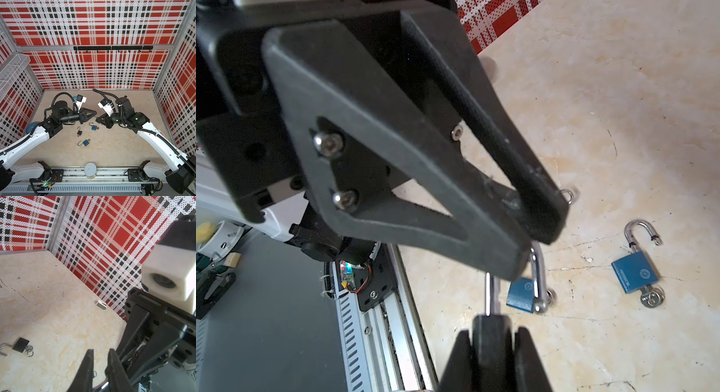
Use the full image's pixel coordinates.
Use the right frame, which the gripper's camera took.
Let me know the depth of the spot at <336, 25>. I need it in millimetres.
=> 82 mm.
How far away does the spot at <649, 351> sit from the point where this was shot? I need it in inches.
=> 11.4 in.
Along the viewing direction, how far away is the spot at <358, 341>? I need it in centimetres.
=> 47.6 cm.
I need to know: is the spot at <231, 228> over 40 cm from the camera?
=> Yes.
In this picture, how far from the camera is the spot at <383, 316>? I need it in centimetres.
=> 47.6 cm.
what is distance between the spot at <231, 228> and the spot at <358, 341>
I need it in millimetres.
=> 496 mm.
